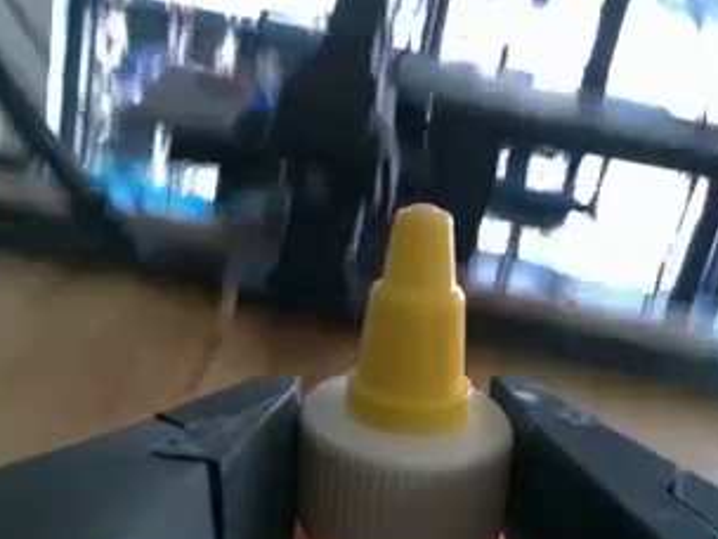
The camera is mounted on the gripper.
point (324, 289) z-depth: 54.7 cm
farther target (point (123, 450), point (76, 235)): point (76, 235)
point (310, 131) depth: 50.6 cm
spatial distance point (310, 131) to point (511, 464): 43.3 cm
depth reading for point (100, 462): 6.5 cm
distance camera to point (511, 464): 9.1 cm
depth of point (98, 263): 56.0 cm
